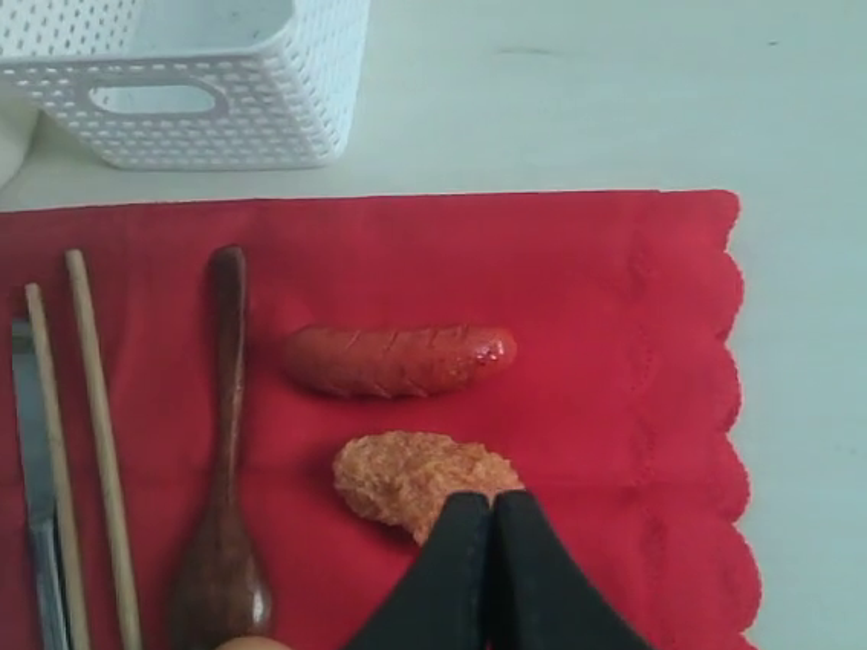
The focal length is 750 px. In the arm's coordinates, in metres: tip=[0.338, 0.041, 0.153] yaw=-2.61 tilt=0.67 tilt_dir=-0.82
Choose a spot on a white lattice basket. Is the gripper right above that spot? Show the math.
White lattice basket: pixel (178, 84)
Going straight down, the gripper lands at: (556, 563)
Gap right in the picture ≈ -0.146 m
Gap up in the picture ≈ 0.181 m
Picture right, in the arm's axes = (cos(yaw), sin(yaw)) = (cos(-2.61), sin(-2.61)) = (-0.862, -0.507)
Picture up, in the arm's axes = (-sin(yaw), cos(yaw)) = (0.507, -0.862)
Move = gap right × picture right + gap up × picture up = -0.146 × (-0.862, -0.507) + 0.181 × (0.507, -0.862) = (0.218, -0.082) m
Goal = tip + move = (0.338, 0.041) + (0.218, -0.082) = (0.556, -0.041) m
Length of the move = √(0.218² + (-0.082)²) = 0.233 m
Lined up (within 0.02 m)? 0.233 ≥ 0.02, so no
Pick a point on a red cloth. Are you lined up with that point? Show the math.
Red cloth: pixel (613, 286)
Going straight down, the gripper lands at: (556, 563)
Gap right in the picture ≈ 0.025 m
Gap up in the picture ≈ 0.109 m
Picture right, in the arm's axes = (cos(yaw), sin(yaw)) = (cos(-2.61), sin(-2.61)) = (-0.862, -0.507)
Picture up, in the arm's axes = (-sin(yaw), cos(yaw)) = (0.507, -0.862)
Move = gap right × picture right + gap up × picture up = 0.025 × (-0.862, -0.507) + 0.109 × (0.507, -0.862) = (0.034, -0.107) m
Goal = tip + move = (0.338, 0.041) + (0.034, -0.107) = (0.372, -0.066) m
Length of the move = √(0.034² + (-0.107)²) = 0.112 m
Lined up (within 0.02 m)? 0.112 ≥ 0.02, so no
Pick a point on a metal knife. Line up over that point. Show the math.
Metal knife: pixel (35, 458)
Going straight down, the gripper lands at: (556, 563)
Gap right in the picture ≈ -0.221 m
Gap up in the picture ≈ 0.040 m
Picture right, in the arm's axes = (cos(yaw), sin(yaw)) = (cos(-2.61), sin(-2.61)) = (-0.862, -0.507)
Picture up, in the arm's axes = (-sin(yaw), cos(yaw)) = (0.507, -0.862)
Move = gap right × picture right + gap up × picture up = -0.221 × (-0.862, -0.507) + 0.040 × (0.507, -0.862) = (0.211, 0.078) m
Goal = tip + move = (0.338, 0.041) + (0.211, 0.078) = (0.549, 0.119) m
Length of the move = √(0.211² + 0.078²) = 0.225 m
Already lined up (within 0.02 m)? 0.225 ≥ 0.02, so no
